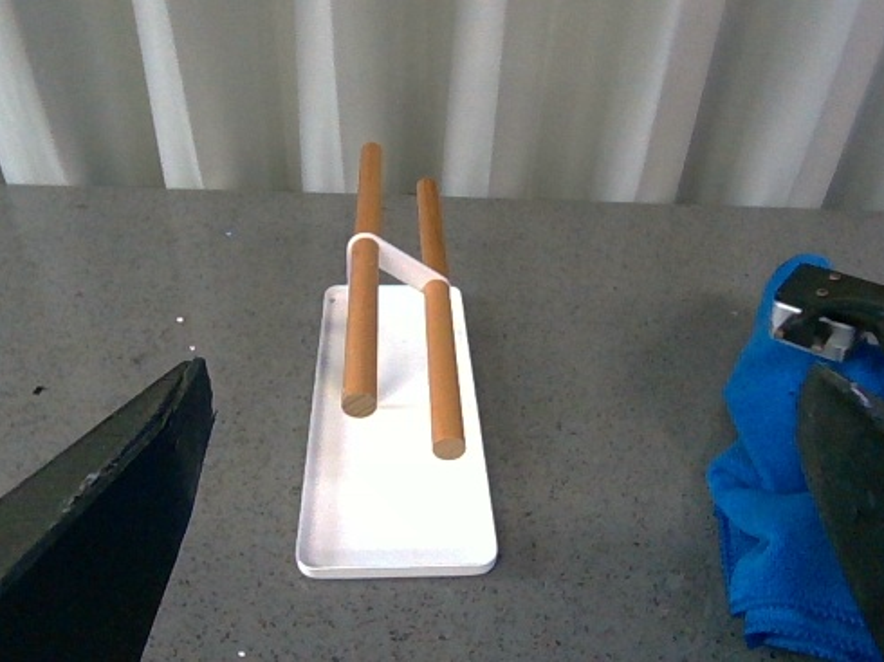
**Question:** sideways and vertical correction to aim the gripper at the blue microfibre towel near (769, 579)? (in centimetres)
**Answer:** 14.6 to the right, 22.9 down

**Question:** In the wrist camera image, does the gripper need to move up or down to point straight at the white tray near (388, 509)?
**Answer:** down

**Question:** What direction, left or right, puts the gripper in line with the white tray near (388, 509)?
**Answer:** left

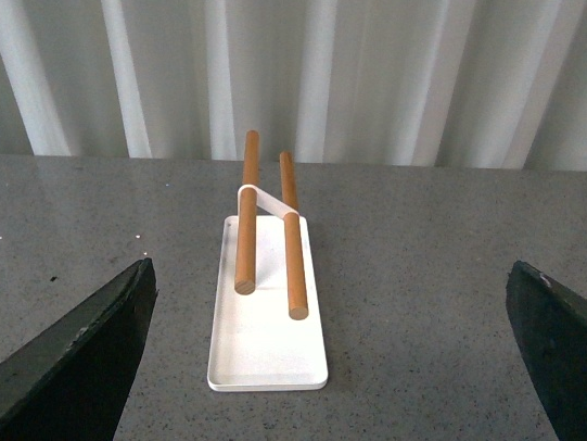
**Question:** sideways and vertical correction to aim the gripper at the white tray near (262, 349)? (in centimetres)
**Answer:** 3.2 to the left, 26.4 down

